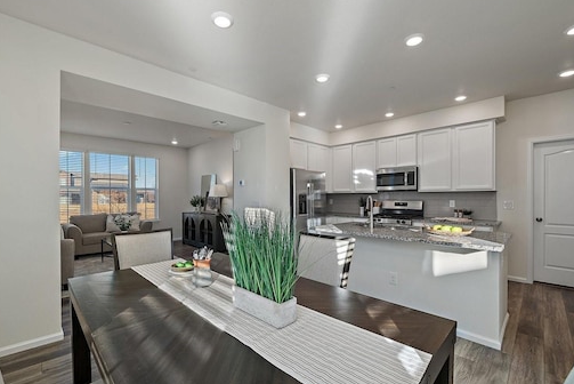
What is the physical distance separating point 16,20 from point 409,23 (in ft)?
10.1

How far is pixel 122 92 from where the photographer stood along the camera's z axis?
273 cm

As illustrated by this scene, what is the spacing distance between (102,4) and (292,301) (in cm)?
239

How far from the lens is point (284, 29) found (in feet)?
7.39

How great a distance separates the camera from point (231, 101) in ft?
11.6

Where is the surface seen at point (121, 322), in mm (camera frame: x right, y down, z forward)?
(-622, 491, 1003)

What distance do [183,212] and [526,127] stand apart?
7.48 m

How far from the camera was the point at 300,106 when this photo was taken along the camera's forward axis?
164 inches

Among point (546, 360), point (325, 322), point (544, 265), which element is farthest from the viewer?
point (544, 265)

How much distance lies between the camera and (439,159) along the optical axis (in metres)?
4.29

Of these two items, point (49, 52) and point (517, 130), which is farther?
point (517, 130)

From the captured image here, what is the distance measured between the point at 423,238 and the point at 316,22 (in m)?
1.96

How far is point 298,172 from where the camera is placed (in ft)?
14.9

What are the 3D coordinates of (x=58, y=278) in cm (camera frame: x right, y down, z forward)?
(-191, 72, 223)

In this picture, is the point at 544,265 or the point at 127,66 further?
the point at 544,265

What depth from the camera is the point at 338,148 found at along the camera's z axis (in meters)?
5.66

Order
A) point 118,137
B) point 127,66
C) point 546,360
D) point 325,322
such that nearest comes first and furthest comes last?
1. point 325,322
2. point 546,360
3. point 127,66
4. point 118,137

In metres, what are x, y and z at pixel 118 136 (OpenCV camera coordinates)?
(-3.91, -1.28, 6.22)

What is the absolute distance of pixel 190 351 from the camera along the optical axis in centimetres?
82

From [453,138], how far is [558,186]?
141 cm

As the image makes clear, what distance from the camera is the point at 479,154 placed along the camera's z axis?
392cm

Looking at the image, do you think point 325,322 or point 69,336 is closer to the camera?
point 325,322

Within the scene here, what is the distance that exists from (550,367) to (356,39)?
9.54 ft
